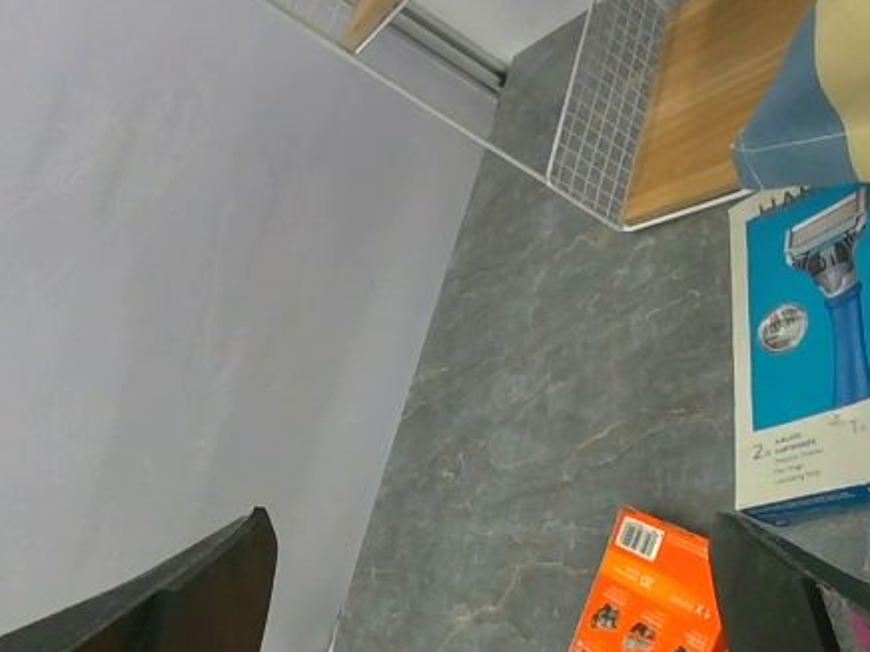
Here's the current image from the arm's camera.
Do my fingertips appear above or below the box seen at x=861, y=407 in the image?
In the image, the fingertips are below the box seen at x=861, y=407.
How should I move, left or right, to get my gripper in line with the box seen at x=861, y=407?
Going by the photo, right.
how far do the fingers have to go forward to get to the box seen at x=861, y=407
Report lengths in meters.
Around 0.152 m to go.
